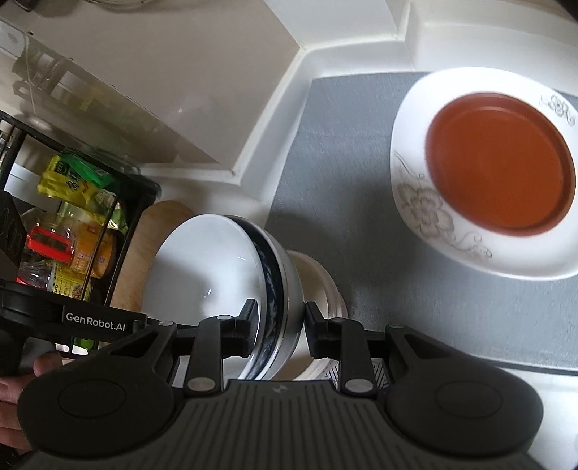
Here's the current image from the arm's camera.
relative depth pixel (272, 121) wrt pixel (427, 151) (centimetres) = 9.2
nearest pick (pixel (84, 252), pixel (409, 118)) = pixel (409, 118)
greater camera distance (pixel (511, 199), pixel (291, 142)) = pixel (291, 142)
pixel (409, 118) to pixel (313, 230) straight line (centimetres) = 14.5
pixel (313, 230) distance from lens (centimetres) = 26.3
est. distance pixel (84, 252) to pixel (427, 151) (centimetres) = 54.2
